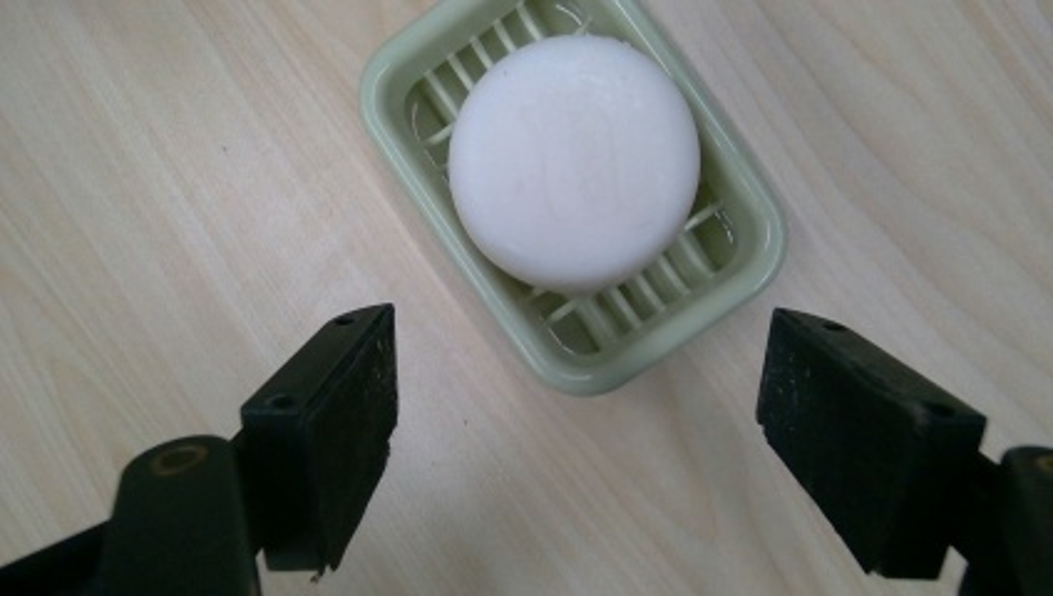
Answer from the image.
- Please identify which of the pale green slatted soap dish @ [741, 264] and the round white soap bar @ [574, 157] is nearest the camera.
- The round white soap bar
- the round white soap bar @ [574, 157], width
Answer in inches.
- 2.5in
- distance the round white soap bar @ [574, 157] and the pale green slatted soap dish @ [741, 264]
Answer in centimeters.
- 6.0cm
